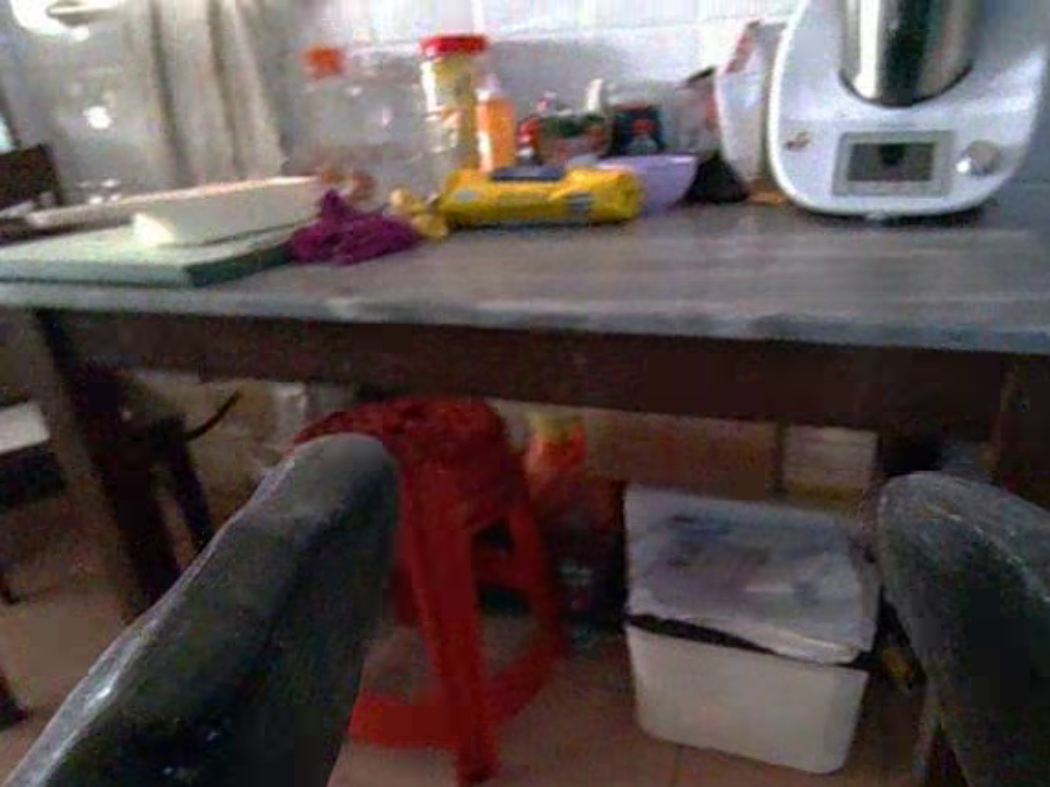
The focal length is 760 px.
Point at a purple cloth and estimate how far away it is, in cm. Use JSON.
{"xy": [352, 232], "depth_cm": 81.7}
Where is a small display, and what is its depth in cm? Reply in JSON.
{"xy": [892, 164], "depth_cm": 83.8}
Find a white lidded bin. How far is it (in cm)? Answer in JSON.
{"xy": [745, 627], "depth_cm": 93.2}
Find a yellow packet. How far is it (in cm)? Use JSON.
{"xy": [537, 195], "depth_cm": 91.2}
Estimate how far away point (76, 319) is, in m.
0.815
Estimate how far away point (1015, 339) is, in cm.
50.6
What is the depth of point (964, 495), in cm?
8.9
